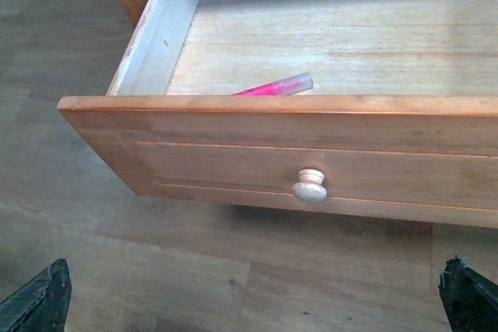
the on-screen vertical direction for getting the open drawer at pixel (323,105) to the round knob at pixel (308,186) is down
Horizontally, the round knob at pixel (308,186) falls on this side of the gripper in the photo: right
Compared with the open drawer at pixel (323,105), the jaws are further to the left in the image.
